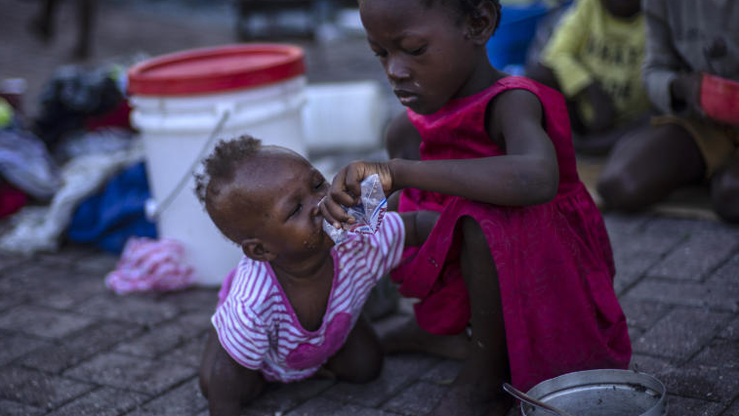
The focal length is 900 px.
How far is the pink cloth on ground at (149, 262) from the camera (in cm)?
343.6
